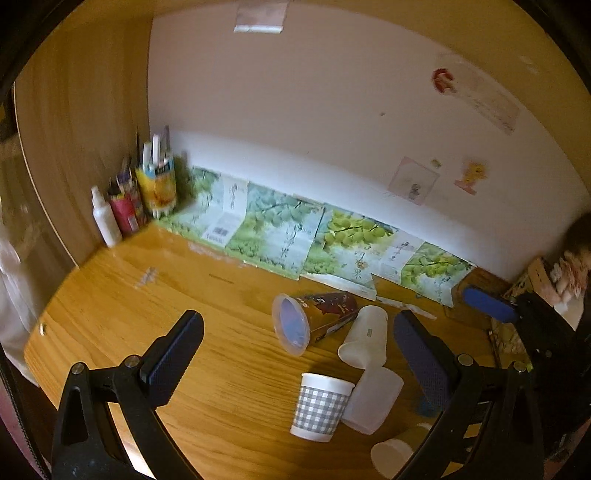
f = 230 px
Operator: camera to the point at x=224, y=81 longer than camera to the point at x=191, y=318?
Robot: Yep.
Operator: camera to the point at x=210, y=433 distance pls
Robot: Approx. 20.5 centimeters.
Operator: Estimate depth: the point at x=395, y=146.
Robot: Approx. 30.4 centimeters.
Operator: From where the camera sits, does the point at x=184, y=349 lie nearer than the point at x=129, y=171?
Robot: Yep.
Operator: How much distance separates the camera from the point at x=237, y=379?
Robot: Approx. 26.9 centimeters.
